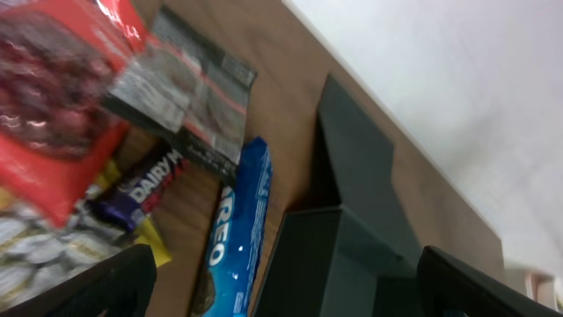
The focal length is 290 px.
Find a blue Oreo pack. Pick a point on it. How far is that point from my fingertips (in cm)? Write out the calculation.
Where the fingertips would meet: pixel (280, 260), depth: about 9.5 cm
Blue Oreo pack: pixel (223, 291), depth: about 21.7 cm
Forward = object depth - fingertip depth = 21.7 - 9.5 = 12.2 cm
Right of the fingertips: about -4.5 cm
Down from the fingertips: about 6.7 cm
Distance = sqrt(forward^2 + right^2 + down^2) = sqrt(12.2^2 + (-4.5)^2 + 6.7^2) = 14.6 cm
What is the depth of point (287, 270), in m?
0.272
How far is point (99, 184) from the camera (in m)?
0.187
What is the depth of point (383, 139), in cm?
50.7
